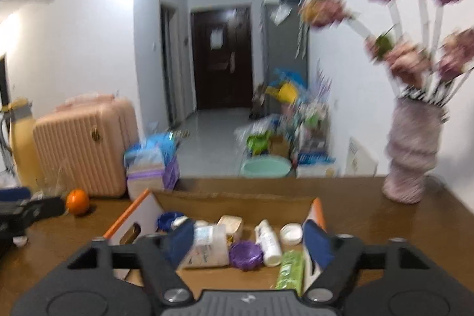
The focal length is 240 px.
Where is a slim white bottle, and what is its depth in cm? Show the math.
Pixel: (268, 242)
Opposite edges: (259, 246), (278, 239)
Size in the image = √((278 − 259)² + (246 − 239)²) = 20 px
Physical size ≈ 3.2 cm
Distance = focal length × physical size / size in the image = 240 × 3.2 / 20 = 38.4 cm
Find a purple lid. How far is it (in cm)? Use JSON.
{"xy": [246, 253], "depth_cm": 36.1}
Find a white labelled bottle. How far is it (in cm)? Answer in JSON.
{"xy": [206, 245], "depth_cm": 33.3}
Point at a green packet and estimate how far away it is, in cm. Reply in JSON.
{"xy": [290, 269], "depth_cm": 31.8}
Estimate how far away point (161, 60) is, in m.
3.047
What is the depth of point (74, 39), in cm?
213.0
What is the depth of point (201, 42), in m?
4.139
